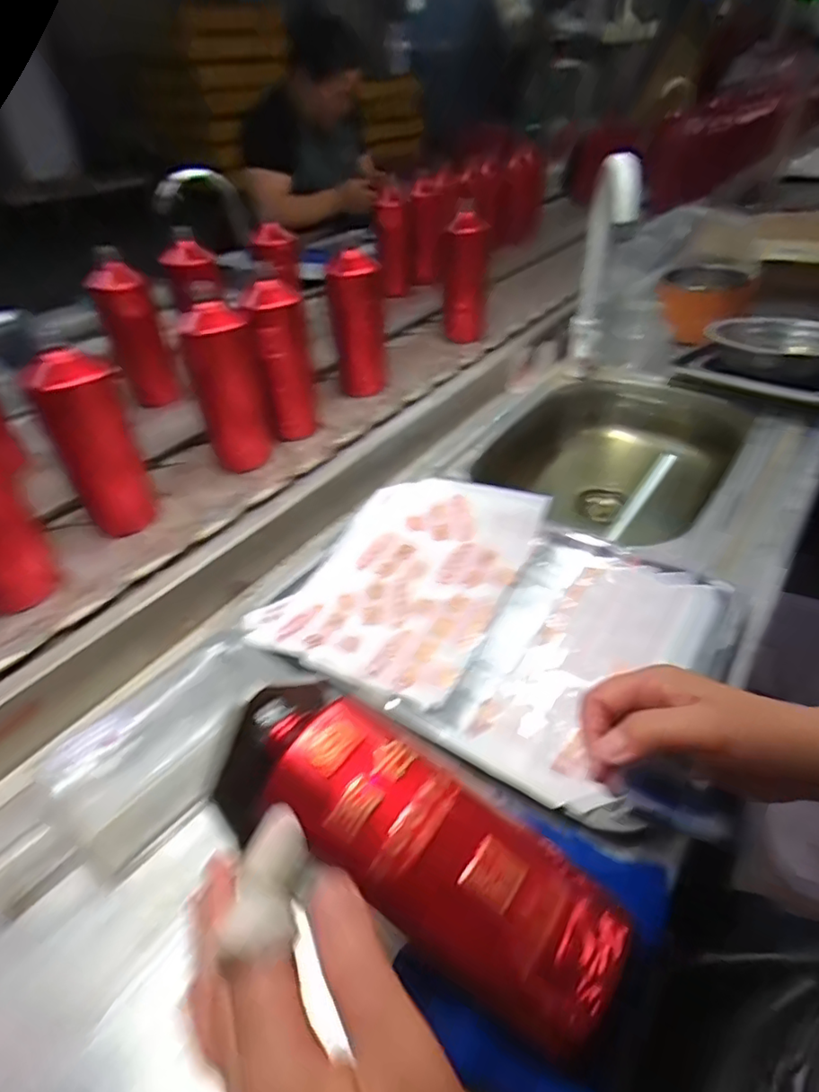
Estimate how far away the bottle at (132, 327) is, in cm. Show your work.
Edges: (99, 247), (166, 405)
Real size ≈ 24.6 cm
Size in the image = √((166 − 99)² + (405 − 247)²) = 172 px
Focal length ≈ 580 px
Depth = focal length × real size / size in the image = 580 × 24.6 / 172 = 83.0 cm
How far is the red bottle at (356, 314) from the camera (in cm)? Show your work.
Edges: (349, 248), (368, 397)
Real size ≈ 21.7 cm
Size in the image = √((368 − 349)² + (397 − 248)²) = 150 px
Depth = focal length × real size / size in the image = 580 × 21.7 / 150 = 83.9 cm
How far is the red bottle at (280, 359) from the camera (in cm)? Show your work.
Edges: (262, 276), (306, 438)
Real size ≈ 21.7 cm
Size in the image = √((306 − 262)² + (438 − 276)²) = 168 px
Depth = focal length × real size / size in the image = 580 × 21.7 / 168 = 74.9 cm
